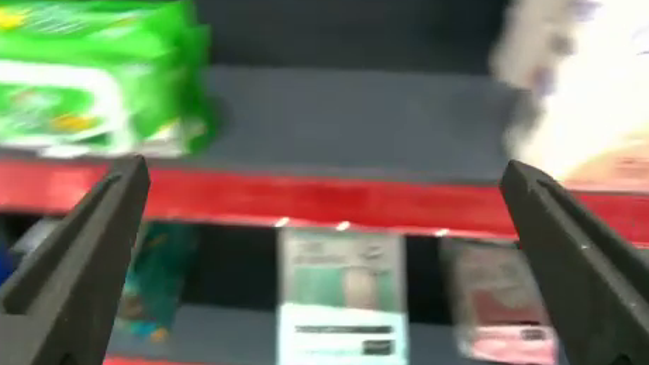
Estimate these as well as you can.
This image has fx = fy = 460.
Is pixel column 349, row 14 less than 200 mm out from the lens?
No.
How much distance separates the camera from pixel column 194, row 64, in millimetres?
Close to 313 mm.
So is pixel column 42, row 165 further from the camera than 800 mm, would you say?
No.
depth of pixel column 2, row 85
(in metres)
I'd say 0.292 m.
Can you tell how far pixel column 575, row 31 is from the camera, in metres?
It's about 0.262 m away.
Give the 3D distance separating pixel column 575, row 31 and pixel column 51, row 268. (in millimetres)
Around 275 mm.
